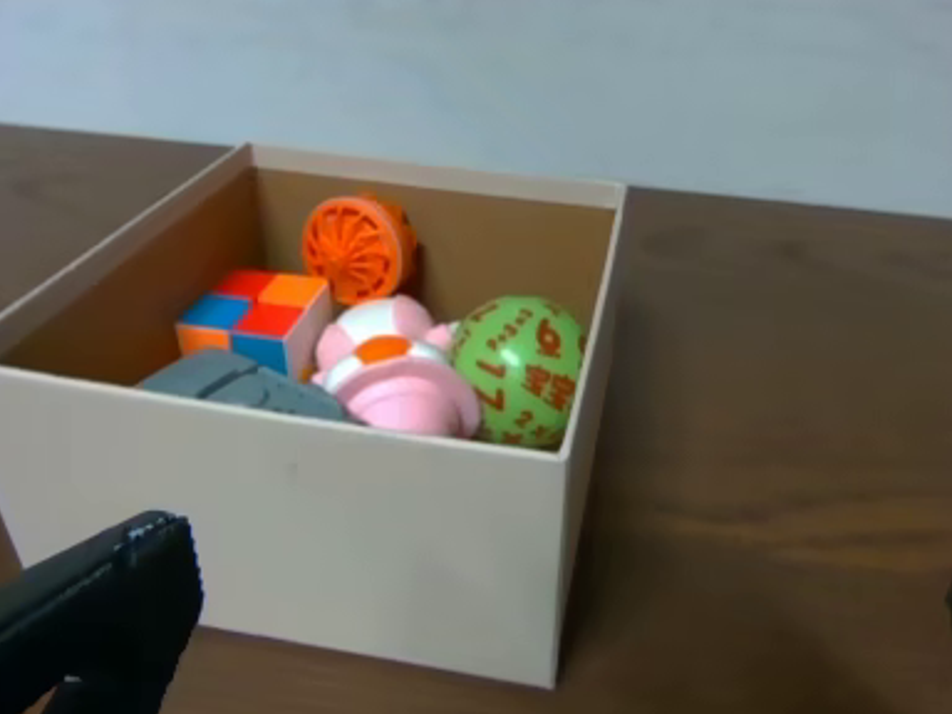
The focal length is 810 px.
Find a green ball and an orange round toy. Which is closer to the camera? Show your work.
Green ball: pixel (516, 335), depth ~ 32.4 cm
Orange round toy: pixel (358, 241), depth ~ 36.3 cm
Depths: 32.4 < 36.3
Closer to the camera: green ball
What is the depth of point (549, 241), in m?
0.382
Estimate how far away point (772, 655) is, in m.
0.276
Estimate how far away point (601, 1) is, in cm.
53.7
